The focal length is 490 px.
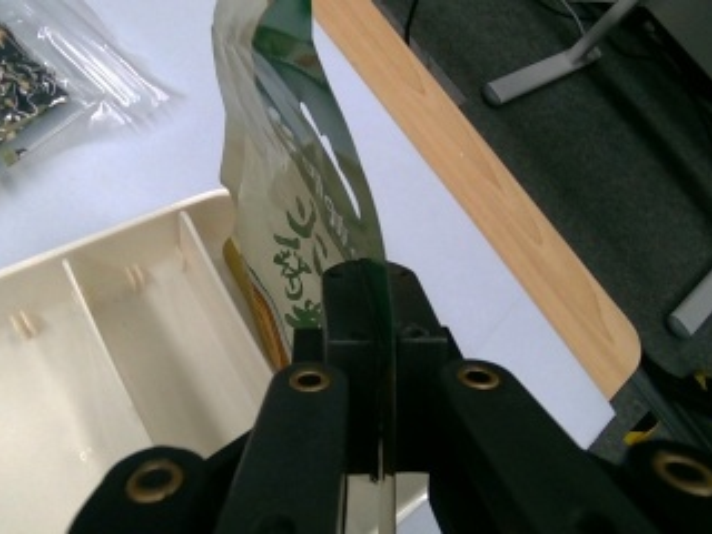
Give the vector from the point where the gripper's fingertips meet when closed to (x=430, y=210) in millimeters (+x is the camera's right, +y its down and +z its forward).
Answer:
(46, -43, 201)

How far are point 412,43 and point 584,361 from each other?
1.228 meters

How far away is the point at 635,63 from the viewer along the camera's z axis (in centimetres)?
166.3

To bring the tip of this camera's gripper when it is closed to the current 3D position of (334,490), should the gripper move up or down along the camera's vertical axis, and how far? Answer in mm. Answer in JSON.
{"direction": "down", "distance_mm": 17}

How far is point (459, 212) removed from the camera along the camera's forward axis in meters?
0.322

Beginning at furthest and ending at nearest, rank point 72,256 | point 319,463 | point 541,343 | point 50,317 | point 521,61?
1. point 521,61
2. point 541,343
3. point 50,317
4. point 72,256
5. point 319,463

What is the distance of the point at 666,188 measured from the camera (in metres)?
1.492

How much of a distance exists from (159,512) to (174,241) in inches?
7.33

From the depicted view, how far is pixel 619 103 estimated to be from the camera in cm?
155.8

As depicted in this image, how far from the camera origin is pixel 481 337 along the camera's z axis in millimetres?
295

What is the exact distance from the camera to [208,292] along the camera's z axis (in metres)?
0.230

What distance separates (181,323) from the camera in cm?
23.1

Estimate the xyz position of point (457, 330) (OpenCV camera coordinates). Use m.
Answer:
(0.059, 0.037, 0.290)

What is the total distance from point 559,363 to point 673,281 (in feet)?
4.221

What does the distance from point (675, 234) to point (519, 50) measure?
0.703m

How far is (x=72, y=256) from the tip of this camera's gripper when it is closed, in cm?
13.5

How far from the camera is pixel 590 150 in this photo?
143.9cm

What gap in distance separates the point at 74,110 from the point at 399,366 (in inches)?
9.72

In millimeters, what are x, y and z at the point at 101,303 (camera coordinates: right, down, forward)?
(-120, 17, 219)

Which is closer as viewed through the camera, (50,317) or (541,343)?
(50,317)

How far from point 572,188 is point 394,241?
1.225 meters

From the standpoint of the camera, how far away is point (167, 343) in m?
0.226

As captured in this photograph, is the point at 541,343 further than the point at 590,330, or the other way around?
the point at 590,330

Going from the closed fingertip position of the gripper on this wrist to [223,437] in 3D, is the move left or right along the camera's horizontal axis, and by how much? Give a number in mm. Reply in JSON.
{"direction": "left", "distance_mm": 63}

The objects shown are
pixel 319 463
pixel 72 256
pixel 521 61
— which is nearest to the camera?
pixel 319 463

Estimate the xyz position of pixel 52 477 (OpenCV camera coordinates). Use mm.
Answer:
(-127, 88, 192)

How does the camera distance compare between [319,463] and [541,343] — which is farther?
[541,343]
